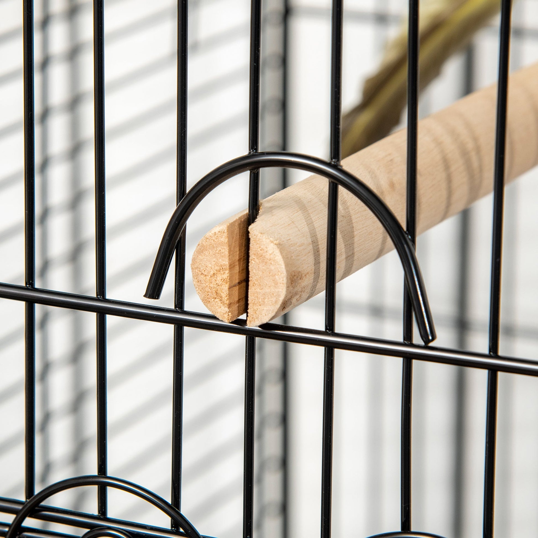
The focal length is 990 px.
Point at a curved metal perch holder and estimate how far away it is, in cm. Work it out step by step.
Location: (314, 168)
Endpoints: (183, 198), (413, 248)
Size in the image = √((413 - 183)² + (248 - 198)²) = 235 px
True size ≈ 4.0 cm
Depth = focal length · true size / size in the image = 990 · 4.0 / 235 = 16.9 cm
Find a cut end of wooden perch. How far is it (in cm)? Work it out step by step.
Location: (222, 268)
Endpoints: (219, 318), (226, 219)
Size in the image = √((226 - 219)² + (318 - 219)²) = 99 px
True size ≈ 1.7 cm
Depth = focal length · true size / size in the image = 990 · 1.7 / 99 = 17.0 cm
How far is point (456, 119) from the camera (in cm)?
21.4
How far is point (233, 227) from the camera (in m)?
0.169
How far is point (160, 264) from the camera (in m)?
0.171
